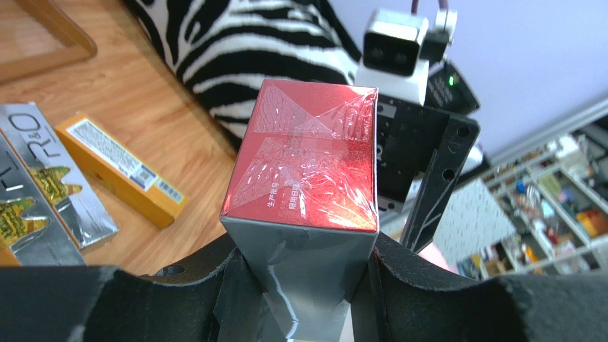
Pixel (469, 70) is how far from the camera? Answer: 27.3 in
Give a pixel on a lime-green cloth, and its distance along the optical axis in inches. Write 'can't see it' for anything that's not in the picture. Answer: can't see it
Do you have the orange carton in sight? Answer: Yep
Which lies at a shorter distance from the camera: pixel (351, 271) or pixel (77, 110)? Answer: Pixel (351, 271)
